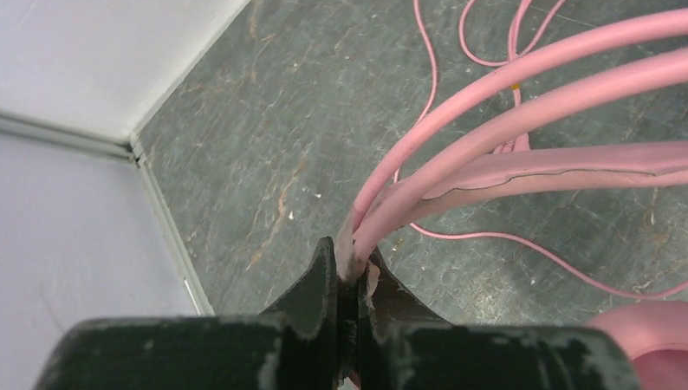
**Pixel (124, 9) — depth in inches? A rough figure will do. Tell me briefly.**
Somewhere near 21 inches.

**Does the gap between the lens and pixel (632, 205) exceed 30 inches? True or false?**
False.

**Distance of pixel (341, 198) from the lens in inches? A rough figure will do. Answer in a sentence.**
The camera is 18 inches from pixel (341, 198).

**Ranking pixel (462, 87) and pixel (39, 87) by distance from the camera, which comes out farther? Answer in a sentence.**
The farther one is pixel (39, 87).

